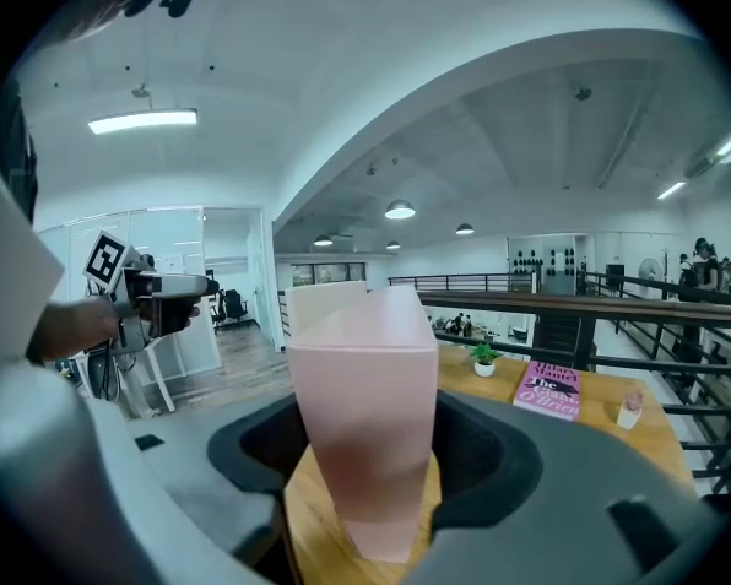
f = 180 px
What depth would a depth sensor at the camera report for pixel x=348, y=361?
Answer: 0.2 ft
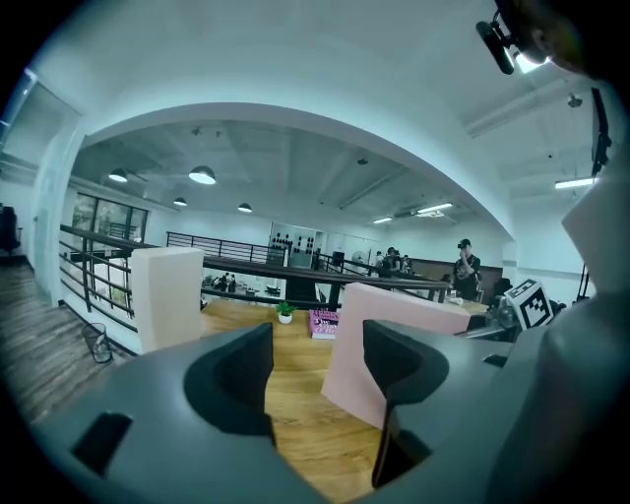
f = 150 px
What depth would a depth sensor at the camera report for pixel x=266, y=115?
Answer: 2.9 ft
